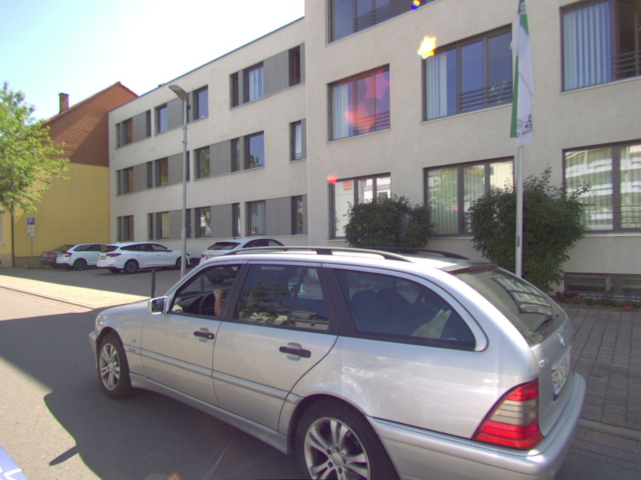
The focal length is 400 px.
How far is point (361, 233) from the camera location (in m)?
10.5

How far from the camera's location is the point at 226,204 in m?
20.6

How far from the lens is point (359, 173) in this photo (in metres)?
12.8

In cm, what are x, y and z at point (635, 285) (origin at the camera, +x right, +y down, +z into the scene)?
(707, 101, 944)

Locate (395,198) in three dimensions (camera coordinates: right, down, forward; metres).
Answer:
(2.20, -1.21, 11.95)

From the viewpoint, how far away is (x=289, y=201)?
18.1 m

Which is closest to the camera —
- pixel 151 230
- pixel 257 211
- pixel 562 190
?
pixel 562 190

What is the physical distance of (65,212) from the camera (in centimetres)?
2625

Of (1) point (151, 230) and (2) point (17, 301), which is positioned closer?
(2) point (17, 301)

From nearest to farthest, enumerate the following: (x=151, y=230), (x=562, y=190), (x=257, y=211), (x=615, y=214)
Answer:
(x=562, y=190) < (x=615, y=214) < (x=257, y=211) < (x=151, y=230)

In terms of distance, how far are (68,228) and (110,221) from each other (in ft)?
9.22

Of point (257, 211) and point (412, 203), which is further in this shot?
point (257, 211)

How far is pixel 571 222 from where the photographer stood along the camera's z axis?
819cm

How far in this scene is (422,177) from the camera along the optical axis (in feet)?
38.1

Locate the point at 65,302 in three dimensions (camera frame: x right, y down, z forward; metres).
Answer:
(-6.65, 1.59, 10.07)

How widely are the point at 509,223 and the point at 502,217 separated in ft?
0.69

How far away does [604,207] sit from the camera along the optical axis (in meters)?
9.53

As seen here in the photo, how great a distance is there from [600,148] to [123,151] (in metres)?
27.0

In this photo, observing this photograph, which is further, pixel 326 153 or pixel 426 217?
pixel 326 153

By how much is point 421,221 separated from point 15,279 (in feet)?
58.8

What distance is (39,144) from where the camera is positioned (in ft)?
72.5

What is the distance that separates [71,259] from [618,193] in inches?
914

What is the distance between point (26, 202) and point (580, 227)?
2451 centimetres
